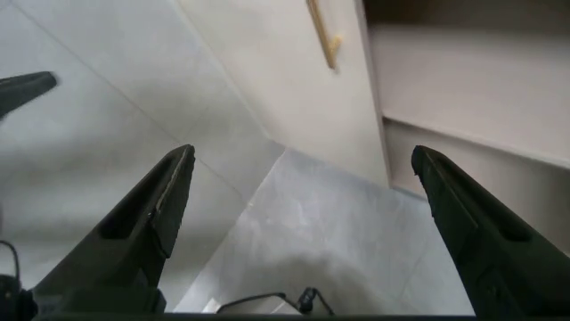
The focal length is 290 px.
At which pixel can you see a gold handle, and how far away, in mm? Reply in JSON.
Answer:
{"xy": [325, 36], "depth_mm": 364}

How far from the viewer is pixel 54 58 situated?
495 millimetres

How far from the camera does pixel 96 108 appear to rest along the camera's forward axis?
570 mm

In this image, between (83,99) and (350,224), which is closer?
(83,99)

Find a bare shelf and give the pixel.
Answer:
(471, 80)

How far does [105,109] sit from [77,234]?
28.6 centimetres

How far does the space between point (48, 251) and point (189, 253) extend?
1.213 feet

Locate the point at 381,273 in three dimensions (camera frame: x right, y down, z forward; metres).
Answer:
(0.274, 0.322, 0.818)

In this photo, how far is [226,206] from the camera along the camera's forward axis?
37.44 inches

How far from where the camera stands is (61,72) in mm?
511

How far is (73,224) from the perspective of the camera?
0.622 m

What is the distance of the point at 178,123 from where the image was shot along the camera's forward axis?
711 mm

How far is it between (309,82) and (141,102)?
0.367m

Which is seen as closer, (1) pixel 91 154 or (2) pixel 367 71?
(2) pixel 367 71

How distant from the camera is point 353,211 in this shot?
0.928 meters

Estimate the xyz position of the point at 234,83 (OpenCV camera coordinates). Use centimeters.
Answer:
(-13.2, -20.1, 78.1)

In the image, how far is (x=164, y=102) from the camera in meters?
0.665

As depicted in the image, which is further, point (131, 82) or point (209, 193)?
point (209, 193)

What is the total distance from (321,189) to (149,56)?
64.3cm
